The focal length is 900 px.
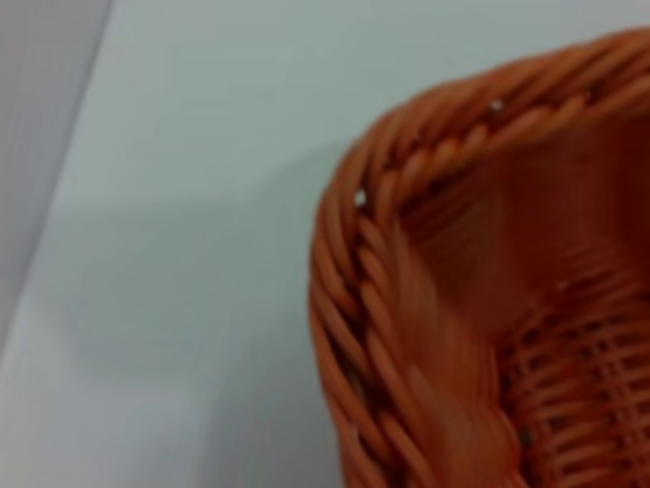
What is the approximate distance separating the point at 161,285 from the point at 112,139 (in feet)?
0.175

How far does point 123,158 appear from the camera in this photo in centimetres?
29.6

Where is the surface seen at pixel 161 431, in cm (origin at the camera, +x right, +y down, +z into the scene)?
(-5.1, 5.9, 28.2)

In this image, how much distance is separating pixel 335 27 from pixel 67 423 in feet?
0.513

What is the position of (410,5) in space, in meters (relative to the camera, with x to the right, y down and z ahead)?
(0.028, -0.079, 0.297)

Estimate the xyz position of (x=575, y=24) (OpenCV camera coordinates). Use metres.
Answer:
(0.078, -0.068, 0.285)

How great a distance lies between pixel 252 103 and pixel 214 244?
48mm

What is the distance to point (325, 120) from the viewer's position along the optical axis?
288mm

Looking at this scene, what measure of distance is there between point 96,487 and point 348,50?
162 mm

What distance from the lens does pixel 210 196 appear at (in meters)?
0.288

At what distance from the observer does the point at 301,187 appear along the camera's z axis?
0.929 ft

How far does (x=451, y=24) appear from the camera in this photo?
29.3 cm

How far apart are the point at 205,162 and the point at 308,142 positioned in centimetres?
3.5

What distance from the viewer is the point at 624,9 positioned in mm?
284

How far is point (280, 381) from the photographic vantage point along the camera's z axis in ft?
0.906

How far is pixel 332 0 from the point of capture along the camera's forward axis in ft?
0.982

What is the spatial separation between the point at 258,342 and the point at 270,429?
2.6 cm

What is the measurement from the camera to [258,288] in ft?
0.924
